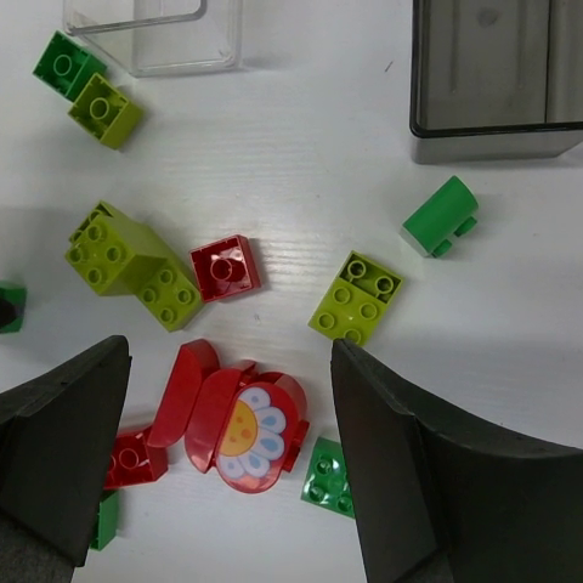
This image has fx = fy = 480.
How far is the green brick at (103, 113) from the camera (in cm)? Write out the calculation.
Actual size ≈ 3.0 cm
Opposite edges: (89, 131), (120, 94)
Size in the image = √((120 - 89)² + (131 - 94)²) = 48 px
Depth = focal length · actual size / size in the image = 480 · 3.0 / 48 = 30.0 cm
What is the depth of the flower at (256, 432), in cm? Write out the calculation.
Actual size ≈ 4.7 cm
Opposite edges: (242, 476), (269, 396)
Size in the image = √((269 - 242)² + (476 - 396)²) = 84 px
Depth = focal length · actual size / size in the image = 480 · 4.7 / 84 = 26.9 cm
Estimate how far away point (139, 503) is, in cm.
31.2
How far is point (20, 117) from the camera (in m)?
0.333
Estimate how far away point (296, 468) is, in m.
0.283
